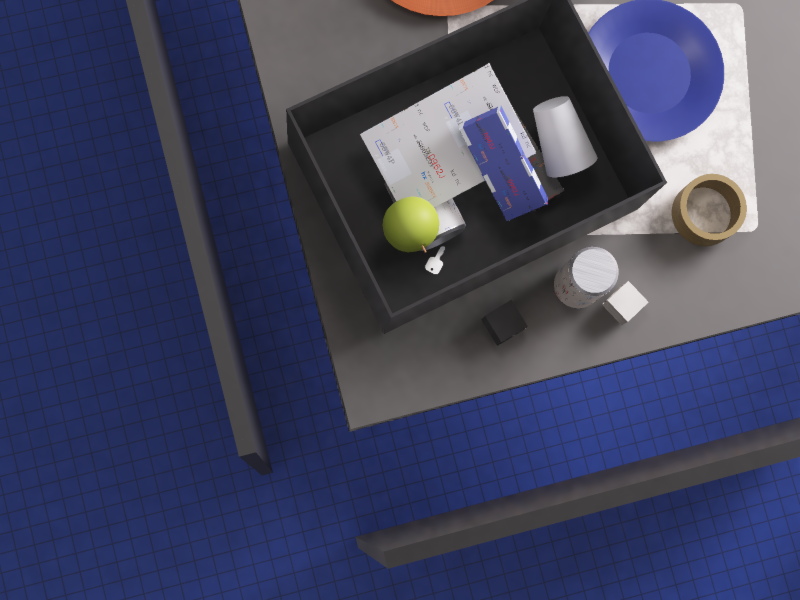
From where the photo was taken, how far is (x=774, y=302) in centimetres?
200.9

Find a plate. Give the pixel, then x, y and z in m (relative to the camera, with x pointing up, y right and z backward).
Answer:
[661, 65], at (0.335, 0.374, -2.044)

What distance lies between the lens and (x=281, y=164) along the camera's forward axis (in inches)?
78.44

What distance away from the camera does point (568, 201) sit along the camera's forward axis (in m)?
2.007

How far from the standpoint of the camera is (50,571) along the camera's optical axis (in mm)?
2478

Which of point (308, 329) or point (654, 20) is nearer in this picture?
point (654, 20)

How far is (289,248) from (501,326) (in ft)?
2.448

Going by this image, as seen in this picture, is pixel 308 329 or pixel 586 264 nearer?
pixel 586 264

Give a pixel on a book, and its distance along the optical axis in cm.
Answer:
(435, 140), 188.5 cm

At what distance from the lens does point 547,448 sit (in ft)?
8.420

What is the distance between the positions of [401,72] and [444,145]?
0.118 meters

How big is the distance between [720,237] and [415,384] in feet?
1.528

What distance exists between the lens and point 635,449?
101.45 inches

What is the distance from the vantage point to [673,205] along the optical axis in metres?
2.012

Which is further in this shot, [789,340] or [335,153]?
[789,340]

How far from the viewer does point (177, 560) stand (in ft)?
8.186

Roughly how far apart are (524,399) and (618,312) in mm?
647

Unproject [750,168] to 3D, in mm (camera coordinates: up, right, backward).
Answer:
(187, 499, -2034)

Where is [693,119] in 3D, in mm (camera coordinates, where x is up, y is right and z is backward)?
(255, 415, -2023)
